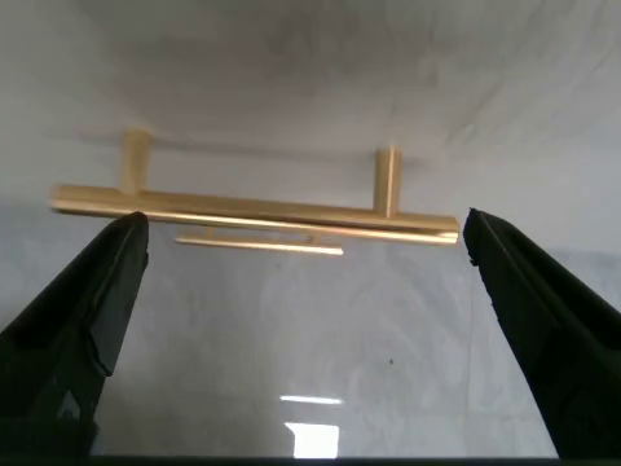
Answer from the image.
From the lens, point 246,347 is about 569 mm away.
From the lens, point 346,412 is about 583 mm away.
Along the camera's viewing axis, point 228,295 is 568 mm out.
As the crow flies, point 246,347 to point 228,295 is 75 mm.
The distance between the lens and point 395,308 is 593 mm.
